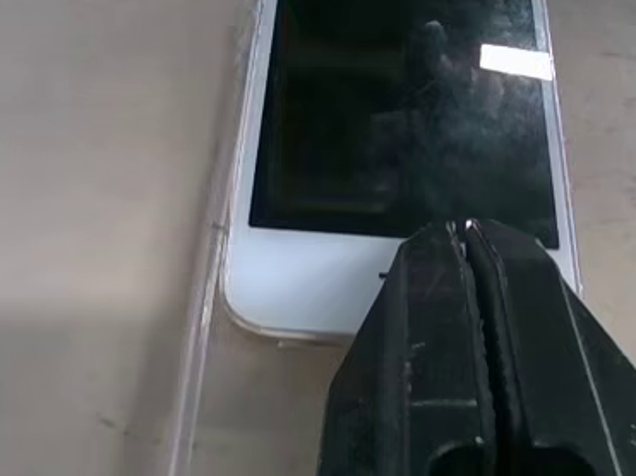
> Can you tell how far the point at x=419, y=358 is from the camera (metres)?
Close to 0.06 m.
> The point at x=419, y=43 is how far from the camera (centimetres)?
It's about 12 cm away.
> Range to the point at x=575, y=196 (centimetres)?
The depth is 12 cm.
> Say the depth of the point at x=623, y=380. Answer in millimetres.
Roughly 63 mm.
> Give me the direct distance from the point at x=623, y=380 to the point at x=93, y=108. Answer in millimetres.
approx 101 mm
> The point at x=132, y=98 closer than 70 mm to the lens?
No
